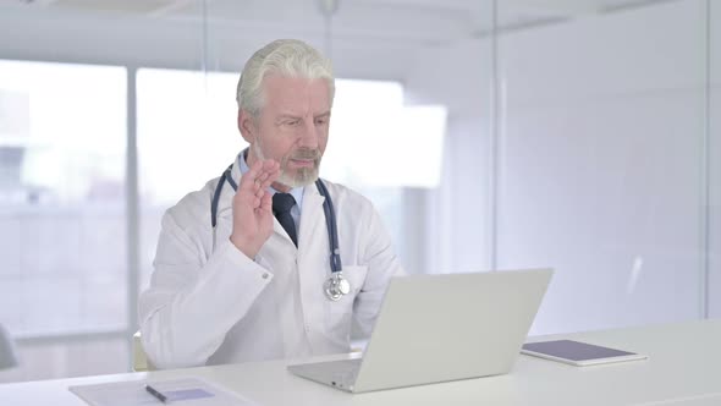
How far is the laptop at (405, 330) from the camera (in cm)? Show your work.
Edges: (288, 367), (527, 335)
True size across the view ≈ 34.0 cm
Apparent size = √((527 - 288)² + (367 - 335)²) = 241 px
Focal length ≈ 1510 px
Depth = focal length · true size / apparent size = 1510 · 34.0 / 241 = 213.0 cm
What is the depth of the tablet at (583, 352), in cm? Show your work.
Edges: (521, 348), (645, 357)
True size across the view ≈ 19.7 cm
Apparent size = √((645 - 521)² + (357 - 348)²) = 124 px
Depth = focal length · true size / apparent size = 1510 · 19.7 / 124 = 239.9 cm
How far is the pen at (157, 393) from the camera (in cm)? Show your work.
Edges: (146, 385), (166, 401)
True size across the view ≈ 3.6 cm
Apparent size = √((166 - 146)² + (401 - 385)²) = 26 px
Depth = focal length · true size / apparent size = 1510 · 3.6 / 26 = 209.1 cm
